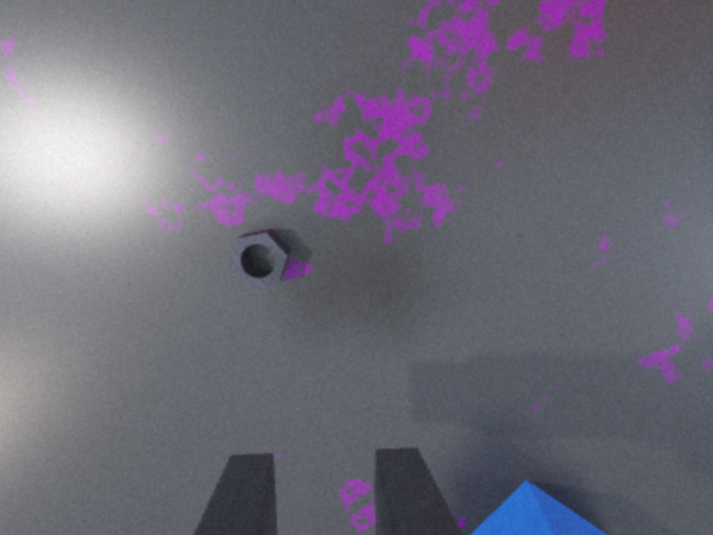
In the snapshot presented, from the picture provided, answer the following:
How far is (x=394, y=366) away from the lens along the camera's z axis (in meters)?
0.147

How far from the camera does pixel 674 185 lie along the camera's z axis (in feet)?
0.430

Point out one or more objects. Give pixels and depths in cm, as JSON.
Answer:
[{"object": "nut", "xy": [249, 269], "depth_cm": 13.5}]

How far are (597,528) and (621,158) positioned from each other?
130mm

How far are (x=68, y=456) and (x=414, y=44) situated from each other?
0.615 ft

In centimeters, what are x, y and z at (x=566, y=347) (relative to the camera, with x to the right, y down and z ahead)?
(6.8, 2.6, 14.4)

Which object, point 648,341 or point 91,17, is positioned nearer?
point 91,17

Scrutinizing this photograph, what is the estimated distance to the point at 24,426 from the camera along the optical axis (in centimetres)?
15.5

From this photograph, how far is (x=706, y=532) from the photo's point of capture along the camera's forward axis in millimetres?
160

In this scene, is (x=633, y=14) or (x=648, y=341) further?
(x=648, y=341)

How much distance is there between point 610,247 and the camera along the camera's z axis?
0.136 meters

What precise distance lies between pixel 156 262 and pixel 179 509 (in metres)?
0.098

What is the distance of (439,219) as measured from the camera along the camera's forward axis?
0.134 meters

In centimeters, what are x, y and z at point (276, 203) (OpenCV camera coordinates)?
(-2.5, -2.0, 13.4)

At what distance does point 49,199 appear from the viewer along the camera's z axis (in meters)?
0.134

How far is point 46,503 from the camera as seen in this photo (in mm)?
164

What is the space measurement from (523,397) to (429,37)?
0.117 metres
